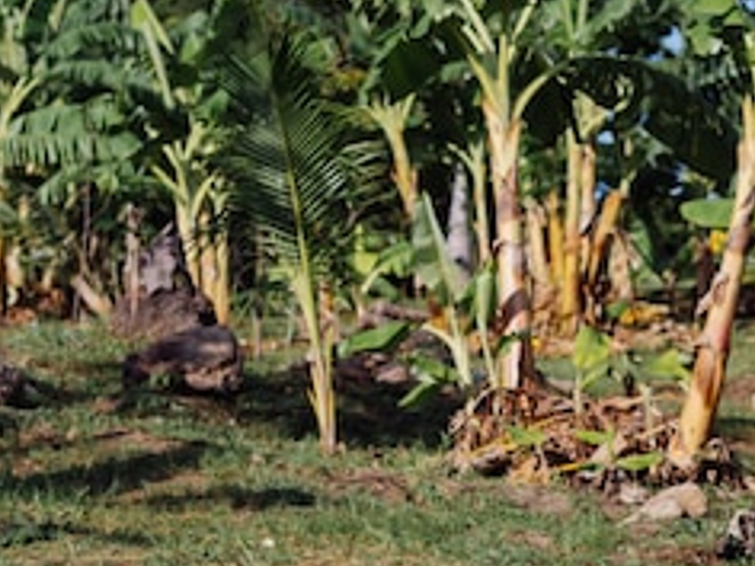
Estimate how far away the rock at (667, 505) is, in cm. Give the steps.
Edge pixels: (634, 511), (708, 502)
Physical span ≈ 37.3 cm
Apparent span = √((708 - 634)² + (511 - 502)²) = 75 px
Focal length ≈ 2290 px
Depth = focal length × physical span / apparent span = 2290 × 37.3 / 75 = 1138.9 cm
